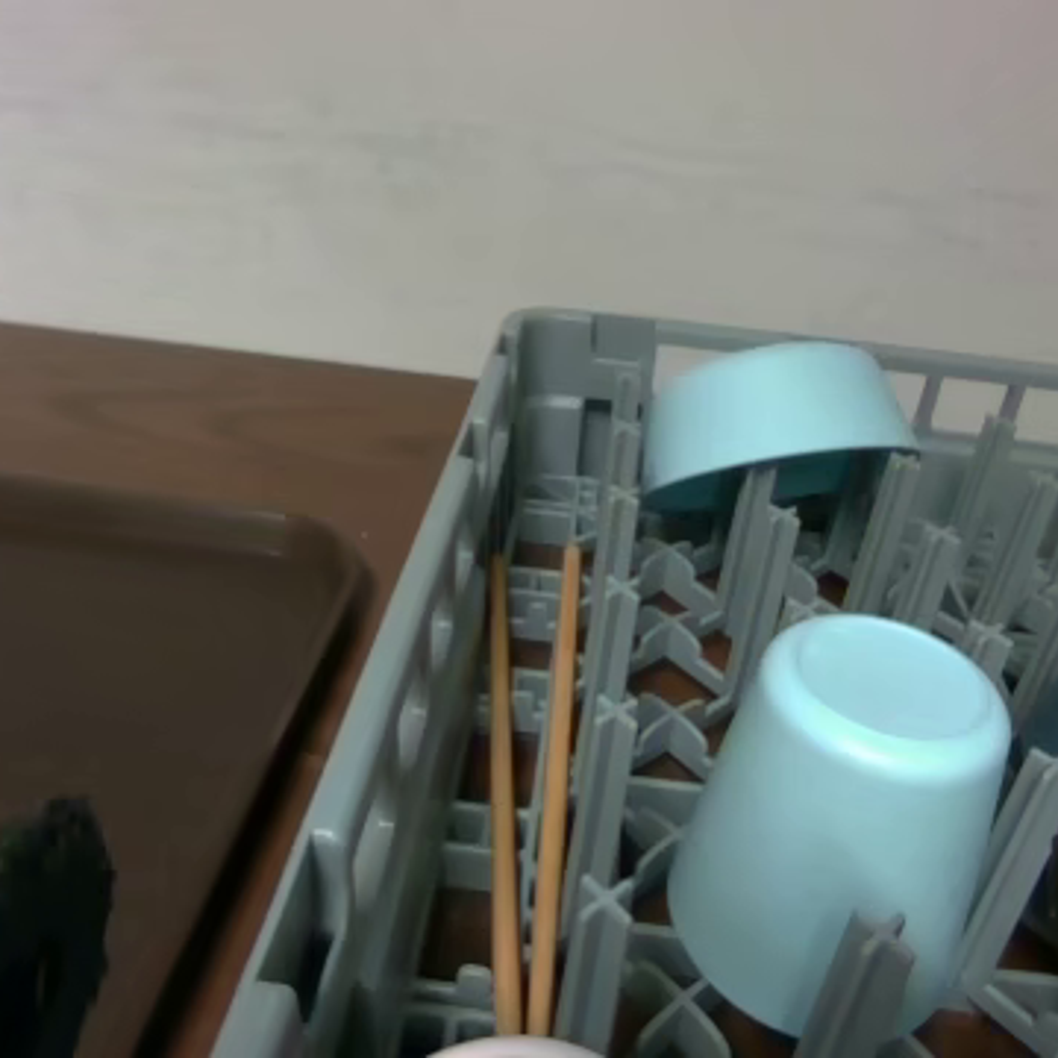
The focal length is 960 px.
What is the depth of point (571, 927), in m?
0.26
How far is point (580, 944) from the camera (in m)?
0.19
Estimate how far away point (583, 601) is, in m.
0.39
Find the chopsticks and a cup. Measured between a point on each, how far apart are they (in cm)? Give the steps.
Chopsticks: at (553, 794), depth ≈ 29.8 cm
Cup: at (847, 780), depth ≈ 20.2 cm
Gap across the image ≈ 7.0 cm
Depth gap = 29.8 - 20.2 = 9.6 cm
Straight-line distance = sqrt(gap across the image^2 + depth gap^2) = sqrt(7.0^2 + 9.6^2) = 11.9 cm
